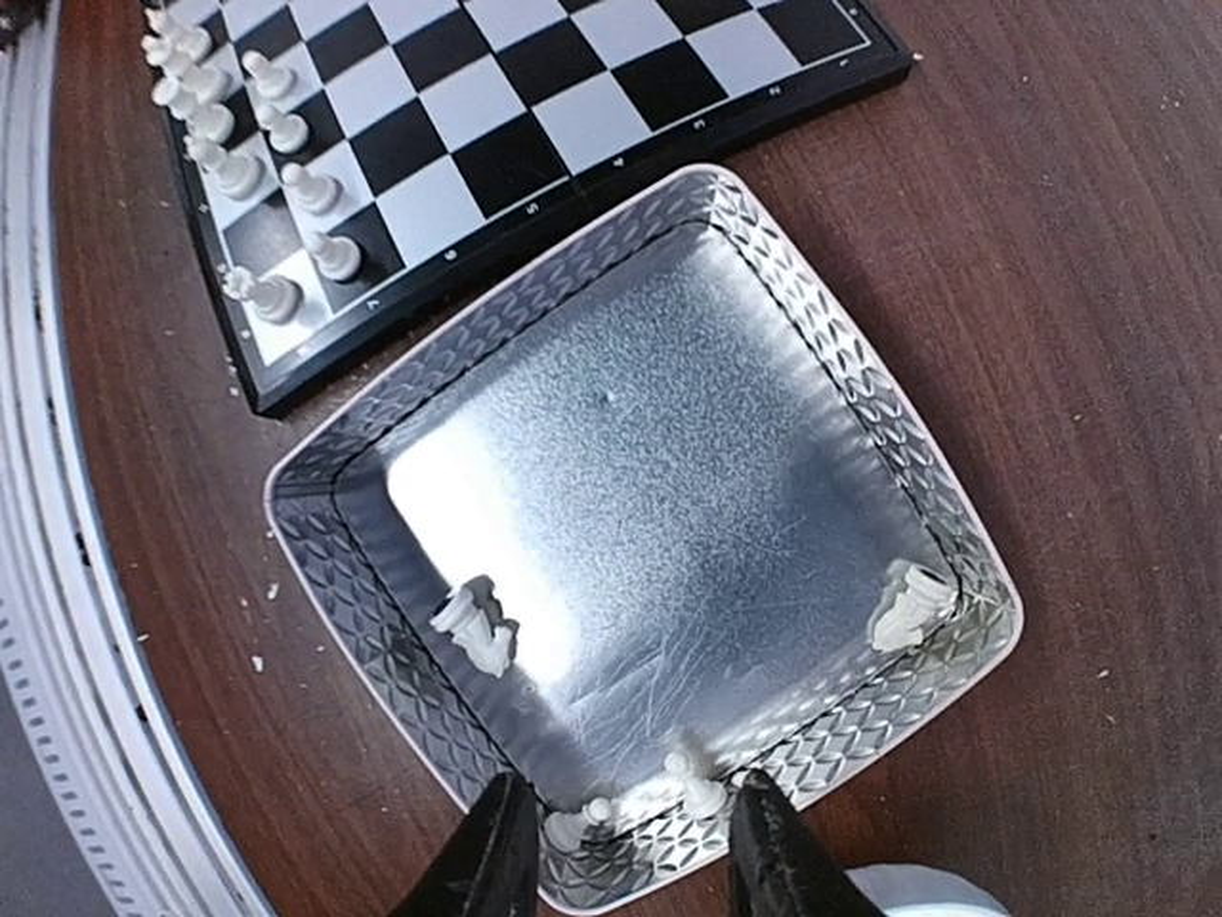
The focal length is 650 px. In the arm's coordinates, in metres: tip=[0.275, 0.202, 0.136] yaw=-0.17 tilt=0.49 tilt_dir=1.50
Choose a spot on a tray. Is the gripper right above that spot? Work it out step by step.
Tray: pixel (655, 444)
Spot straight below the gripper: (651, 643)
Error right in the image ≈ 0.004 m
Error up in the image ≈ 0.067 m
Image right, in the arm's axes = (cos(yaw), sin(yaw)) = (cos(-0.17), sin(-0.17)) = (0.986, -0.169)
Image up, in the arm's axes = (-sin(yaw), cos(yaw)) = (0.169, 0.986)
Move = error right · image right + error up · image up = 0.004 · (0.986, -0.169) + 0.067 · (0.169, 0.986) = (0.015, 0.065) m
New position = tip + move = (0.275, 0.202) + (0.015, 0.065) = (0.290, 0.267) m
Length of the move = √(0.015² + 0.065²) = 0.067 m
Lined up (within 0.02 m)? 0.067 ≥ 0.02, so no
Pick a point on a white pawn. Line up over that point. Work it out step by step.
White pawn: pixel (337, 256)
Spot straight below the gripper: (651, 643)
Error right in the image ≈ -0.103 m
Error up in the image ≈ 0.133 m
Image right, in the arm's axes = (cos(yaw), sin(yaw)) = (cos(-0.17), sin(-0.17)) = (0.986, -0.169)
Image up, in the arm's axes = (-sin(yaw), cos(yaw)) = (0.169, 0.986)
Move = error right · image right + error up · image up = -0.103 · (0.986, -0.169) + 0.133 · (0.169, 0.986) = (-0.079, 0.149) m
New position = tip + move = (0.275, 0.202) + (-0.079, 0.149) = (0.196, 0.351) m
Length of the move = √((-0.079)² + 0.149²) = 0.169 m
Lined up before the move (within 0.02 m)? 0.169 ≥ 0.02, so no
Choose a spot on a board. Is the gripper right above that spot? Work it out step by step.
Board: pixel (482, 125)
Spot straight below the gripper: (651, 643)
Error right in the image ≈ -0.053 m
Error up in the image ≈ 0.181 m
Image right, in the arm's axes = (cos(yaw), sin(yaw)) = (cos(-0.17), sin(-0.17)) = (0.986, -0.169)
Image up, in the arm's axes = (-sin(yaw), cos(yaw)) = (0.169, 0.986)
Move = error right · image right + error up · image up = -0.053 · (0.986, -0.169) + 0.181 · (0.169, 0.986) = (-0.022, 0.187) m
New position = tip + move = (0.275, 0.202) + (-0.022, 0.187) = (0.253, 0.389) m
Length of the move = √((-0.022)² + 0.187²) = 0.188 m
Lined up (within 0.02 m)? 0.188 ≥ 0.02, so no
